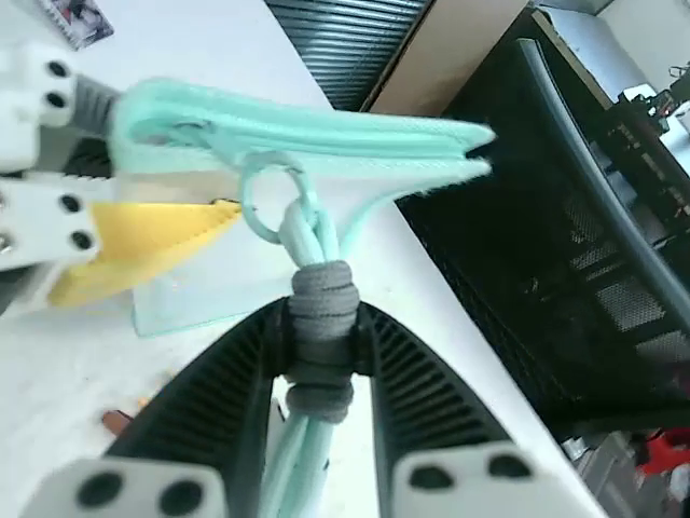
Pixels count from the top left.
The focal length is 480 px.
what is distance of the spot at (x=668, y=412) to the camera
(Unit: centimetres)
52.7 cm
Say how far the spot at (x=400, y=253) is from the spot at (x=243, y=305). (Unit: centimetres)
20.4 cm
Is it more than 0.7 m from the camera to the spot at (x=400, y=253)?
no
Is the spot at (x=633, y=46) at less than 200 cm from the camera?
yes
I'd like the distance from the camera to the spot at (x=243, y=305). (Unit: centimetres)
40.6 cm
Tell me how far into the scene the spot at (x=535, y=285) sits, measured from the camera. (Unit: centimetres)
61.7 cm
